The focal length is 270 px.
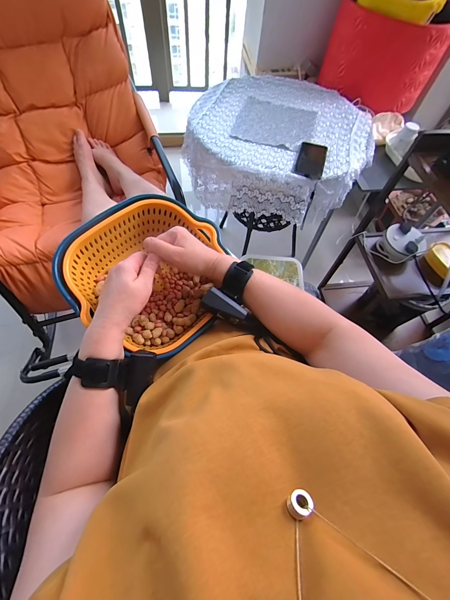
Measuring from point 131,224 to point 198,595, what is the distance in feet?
1.570

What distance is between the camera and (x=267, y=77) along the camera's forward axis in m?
1.025

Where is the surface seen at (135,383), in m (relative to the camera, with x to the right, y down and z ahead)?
(-0.120, 0.112, 0.367)

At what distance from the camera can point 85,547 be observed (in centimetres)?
19.0

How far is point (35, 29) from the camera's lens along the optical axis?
85.6 cm

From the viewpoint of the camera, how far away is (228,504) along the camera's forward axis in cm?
17.7

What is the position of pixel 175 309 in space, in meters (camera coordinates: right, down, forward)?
(-0.089, 0.017, 0.493)

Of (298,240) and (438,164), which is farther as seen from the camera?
(298,240)

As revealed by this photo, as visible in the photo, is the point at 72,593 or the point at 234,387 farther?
the point at 234,387

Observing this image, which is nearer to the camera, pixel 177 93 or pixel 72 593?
pixel 72 593

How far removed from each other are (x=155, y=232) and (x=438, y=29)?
1101mm

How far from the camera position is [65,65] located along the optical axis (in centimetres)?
92.1

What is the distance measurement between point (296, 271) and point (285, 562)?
2.919 feet

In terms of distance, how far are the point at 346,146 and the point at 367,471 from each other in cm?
90.4

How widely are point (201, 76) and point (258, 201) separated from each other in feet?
5.837

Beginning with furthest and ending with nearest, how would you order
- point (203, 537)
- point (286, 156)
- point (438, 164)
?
point (286, 156) > point (438, 164) > point (203, 537)

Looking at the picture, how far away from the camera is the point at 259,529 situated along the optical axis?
0.169 metres

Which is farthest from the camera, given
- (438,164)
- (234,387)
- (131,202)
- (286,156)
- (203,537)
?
(286,156)

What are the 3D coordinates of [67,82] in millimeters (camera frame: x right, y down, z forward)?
(-538, -744, 935)

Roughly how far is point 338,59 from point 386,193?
60.4 cm

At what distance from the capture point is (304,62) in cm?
123.1

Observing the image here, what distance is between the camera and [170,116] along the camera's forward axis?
82.60 inches

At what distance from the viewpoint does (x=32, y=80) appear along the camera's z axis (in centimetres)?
90.4
